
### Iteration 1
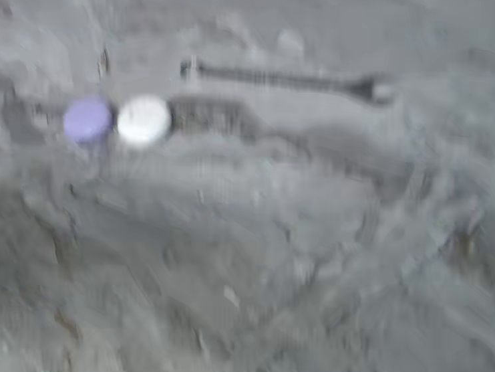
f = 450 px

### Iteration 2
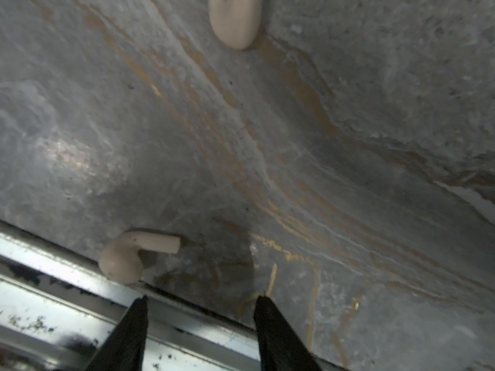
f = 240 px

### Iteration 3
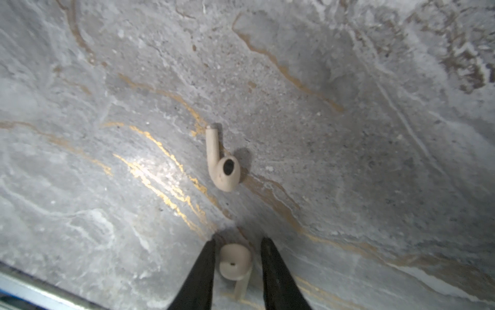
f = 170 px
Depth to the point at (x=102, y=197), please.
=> around 0.095 metres
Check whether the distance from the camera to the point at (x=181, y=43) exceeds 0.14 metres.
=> no
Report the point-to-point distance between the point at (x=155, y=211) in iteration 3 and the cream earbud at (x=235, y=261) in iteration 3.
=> around 0.051 metres
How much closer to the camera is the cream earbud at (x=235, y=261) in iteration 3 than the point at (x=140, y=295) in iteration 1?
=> 0.226 metres
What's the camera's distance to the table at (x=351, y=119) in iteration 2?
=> around 0.101 metres
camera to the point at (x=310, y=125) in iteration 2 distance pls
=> around 0.098 metres
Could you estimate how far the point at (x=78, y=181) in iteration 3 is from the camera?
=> around 0.094 metres
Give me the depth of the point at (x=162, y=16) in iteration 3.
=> around 0.085 metres
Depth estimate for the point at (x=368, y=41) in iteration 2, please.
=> around 0.095 metres
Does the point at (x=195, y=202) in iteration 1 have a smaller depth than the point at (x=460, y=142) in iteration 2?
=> no
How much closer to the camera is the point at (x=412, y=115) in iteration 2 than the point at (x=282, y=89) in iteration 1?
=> 0.323 metres
